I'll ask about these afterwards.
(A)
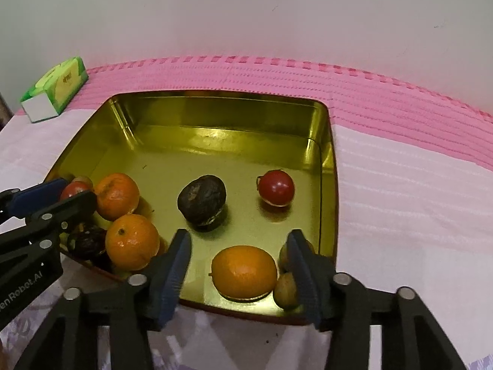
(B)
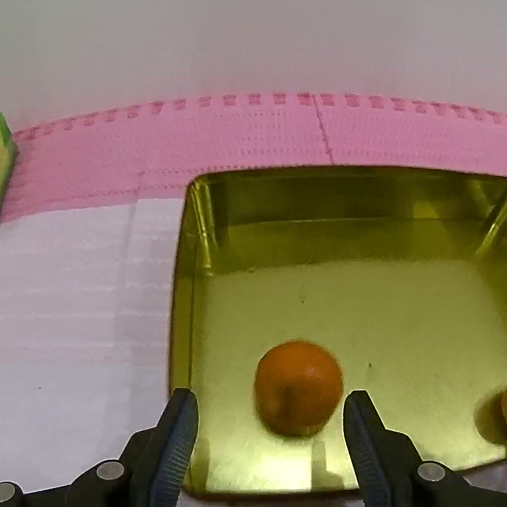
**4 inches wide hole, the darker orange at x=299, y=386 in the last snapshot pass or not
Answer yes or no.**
yes

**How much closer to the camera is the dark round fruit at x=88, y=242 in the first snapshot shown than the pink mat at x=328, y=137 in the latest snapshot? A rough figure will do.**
7 inches

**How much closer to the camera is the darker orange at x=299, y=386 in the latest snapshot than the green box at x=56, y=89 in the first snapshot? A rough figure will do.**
5 inches

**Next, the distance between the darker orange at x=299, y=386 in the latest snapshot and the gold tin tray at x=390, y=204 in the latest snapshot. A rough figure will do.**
6 inches

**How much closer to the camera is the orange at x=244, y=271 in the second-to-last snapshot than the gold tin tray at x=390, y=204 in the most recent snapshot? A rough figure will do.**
5 inches

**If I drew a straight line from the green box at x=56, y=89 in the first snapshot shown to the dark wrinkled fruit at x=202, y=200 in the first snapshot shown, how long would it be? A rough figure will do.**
15 inches

